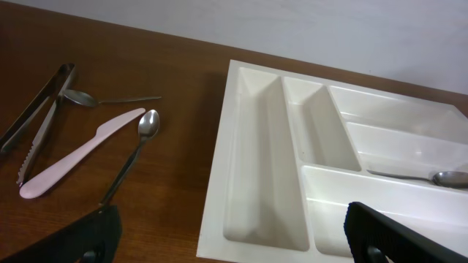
Straight-line distance, gripper fingertips to the steel spoon located at column 452, row 179? Use m. Return JSON.
Answer:
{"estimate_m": 0.404}
Give the along-axis distance from the fingertip plane to the thin metal handle located at column 121, row 176. Use m. Return JSON.
Answer:
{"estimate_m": 0.142}
fingertips to the pink knife located at column 44, row 180, forward component along the approach axis only? Use m. Return JSON.
Answer:
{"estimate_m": 0.118}
which way to nudge the arm for the thin metal handle located at column 121, row 176, left or right
Return JSON.
Answer:
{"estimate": "left"}
